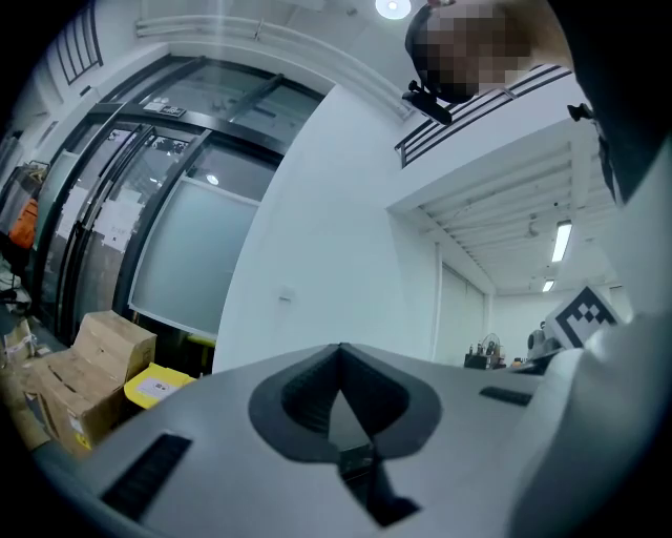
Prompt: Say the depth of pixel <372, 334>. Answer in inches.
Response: 51.4

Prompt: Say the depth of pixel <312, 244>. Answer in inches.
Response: 45.1

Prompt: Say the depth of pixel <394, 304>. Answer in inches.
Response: 58.1

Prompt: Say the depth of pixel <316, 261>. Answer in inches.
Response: 45.0

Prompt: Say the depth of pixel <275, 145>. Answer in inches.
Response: 51.3

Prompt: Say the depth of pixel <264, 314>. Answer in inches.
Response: 36.6

